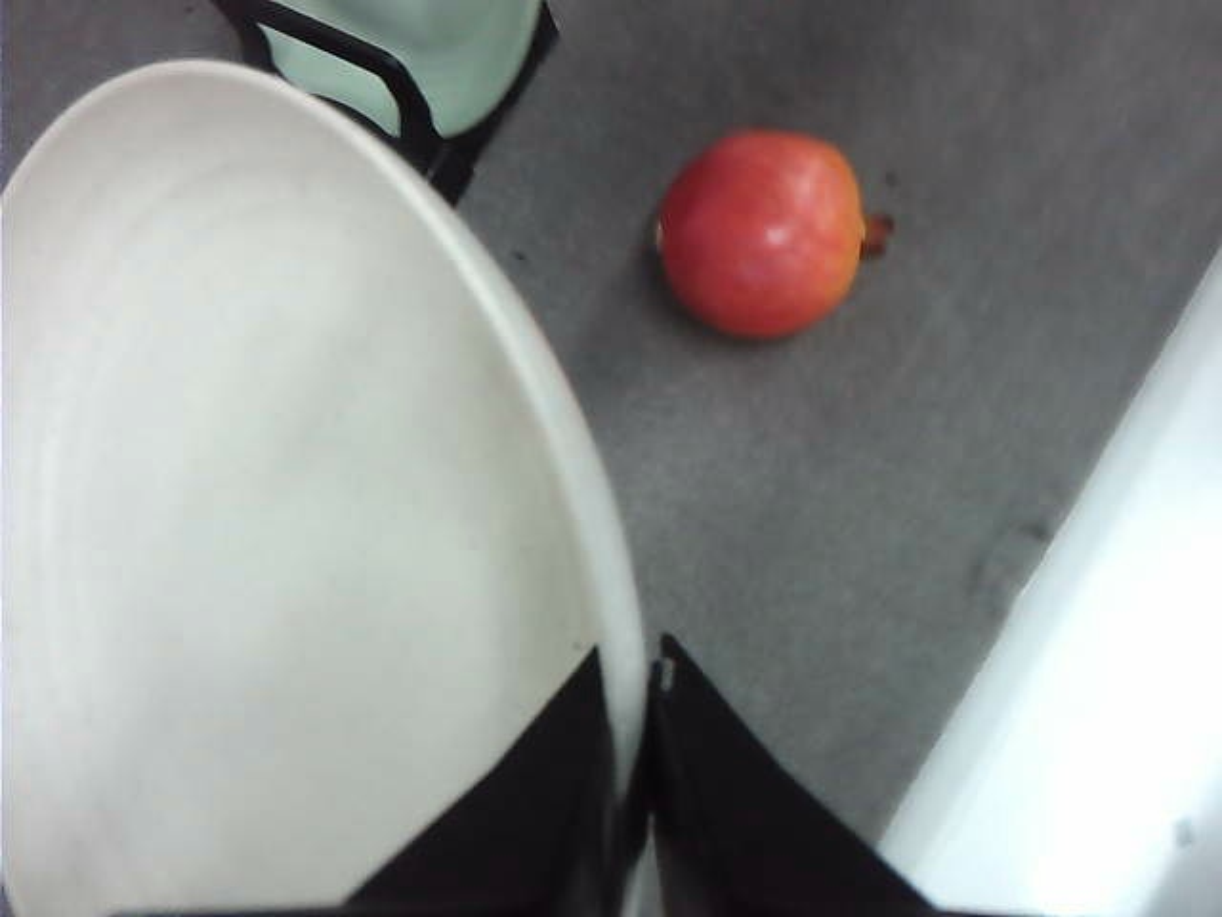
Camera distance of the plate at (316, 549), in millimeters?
165 mm

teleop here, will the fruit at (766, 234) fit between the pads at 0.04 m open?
no

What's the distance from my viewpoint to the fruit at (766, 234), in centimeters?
31.6 cm

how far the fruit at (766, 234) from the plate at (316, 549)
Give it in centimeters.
21.1 cm

